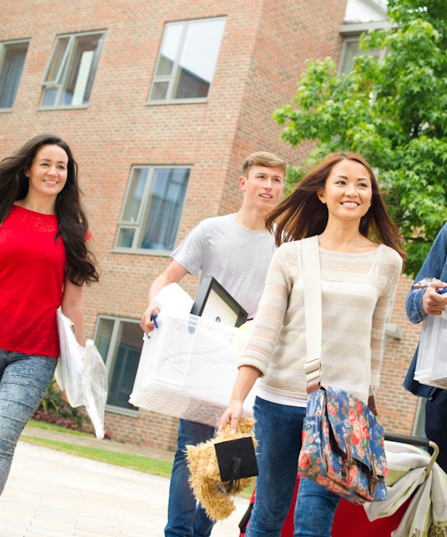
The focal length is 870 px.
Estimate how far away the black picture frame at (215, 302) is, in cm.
447.7
